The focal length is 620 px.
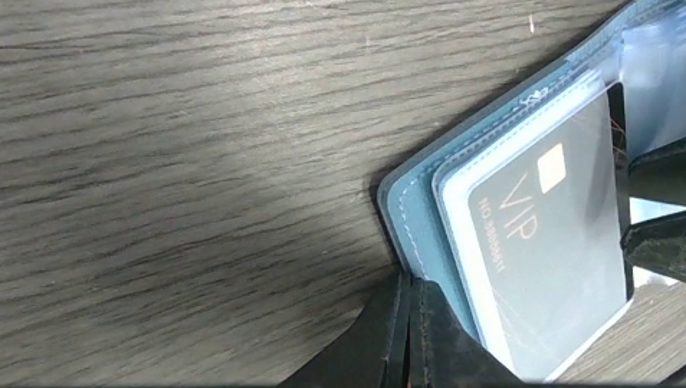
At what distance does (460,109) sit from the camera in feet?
0.459

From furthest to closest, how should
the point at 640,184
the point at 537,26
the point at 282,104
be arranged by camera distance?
the point at 640,184
the point at 537,26
the point at 282,104

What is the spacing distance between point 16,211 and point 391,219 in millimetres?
70

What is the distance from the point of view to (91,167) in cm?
10.4

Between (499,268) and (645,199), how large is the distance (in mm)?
56

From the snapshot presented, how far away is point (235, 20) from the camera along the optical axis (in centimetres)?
10.7

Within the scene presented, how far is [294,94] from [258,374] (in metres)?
0.063

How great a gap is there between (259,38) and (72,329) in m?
0.060

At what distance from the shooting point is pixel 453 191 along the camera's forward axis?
135 mm

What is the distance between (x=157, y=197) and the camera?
0.111 metres

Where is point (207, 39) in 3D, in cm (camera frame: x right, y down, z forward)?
(-2.2, -2.5, 10.5)

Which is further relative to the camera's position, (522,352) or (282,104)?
(522,352)

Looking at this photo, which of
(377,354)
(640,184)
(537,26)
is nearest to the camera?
(377,354)

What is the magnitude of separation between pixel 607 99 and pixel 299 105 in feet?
0.269

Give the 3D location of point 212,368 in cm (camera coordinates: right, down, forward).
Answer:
(-2.7, 3.6, 13.1)

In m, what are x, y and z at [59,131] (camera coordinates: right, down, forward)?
(-0.042, -0.009, 0.100)

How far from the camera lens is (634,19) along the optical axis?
15.5cm

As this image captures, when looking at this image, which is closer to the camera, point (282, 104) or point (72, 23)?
point (72, 23)

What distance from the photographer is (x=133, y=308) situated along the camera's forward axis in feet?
0.384

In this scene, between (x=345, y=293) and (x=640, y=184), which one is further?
(x=640, y=184)

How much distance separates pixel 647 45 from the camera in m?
0.152

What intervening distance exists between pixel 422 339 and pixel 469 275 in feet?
0.167

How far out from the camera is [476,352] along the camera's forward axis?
93 millimetres
